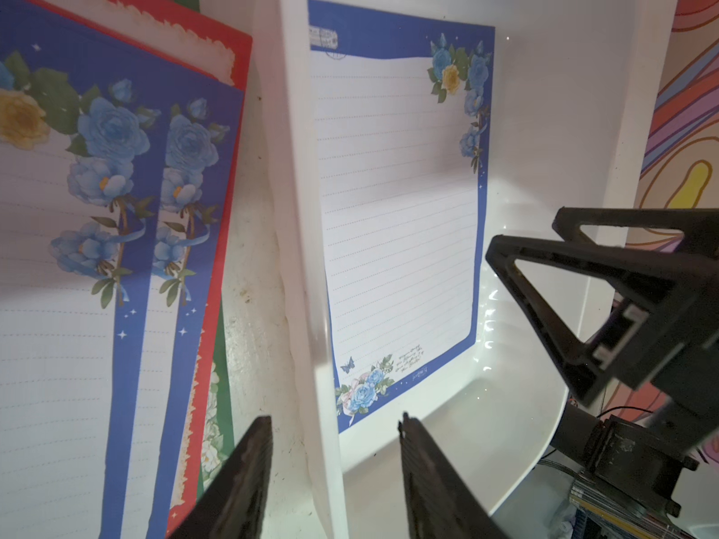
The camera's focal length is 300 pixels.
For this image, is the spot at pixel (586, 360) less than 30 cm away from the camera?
Yep
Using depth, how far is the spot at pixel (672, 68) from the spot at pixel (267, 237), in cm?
68.3 cm
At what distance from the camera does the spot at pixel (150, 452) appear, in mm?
144 mm
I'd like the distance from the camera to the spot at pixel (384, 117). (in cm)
18.4 cm
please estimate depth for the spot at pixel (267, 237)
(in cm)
15.8 cm
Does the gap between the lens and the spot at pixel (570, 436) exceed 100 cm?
Nope
